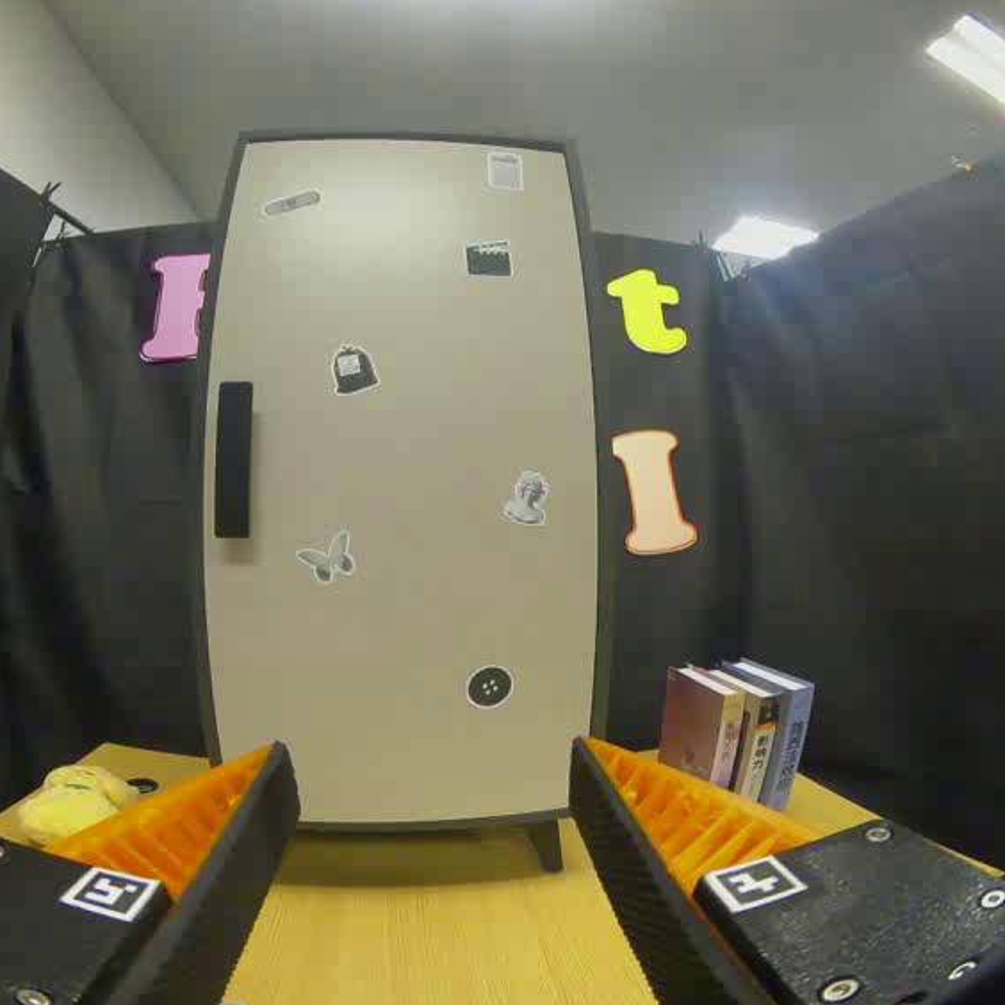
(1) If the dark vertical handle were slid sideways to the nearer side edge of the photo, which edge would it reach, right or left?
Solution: left
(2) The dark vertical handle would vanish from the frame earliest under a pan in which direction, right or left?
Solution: right
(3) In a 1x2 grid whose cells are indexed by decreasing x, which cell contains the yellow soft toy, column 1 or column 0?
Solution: column 1
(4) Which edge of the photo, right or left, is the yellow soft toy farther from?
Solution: right
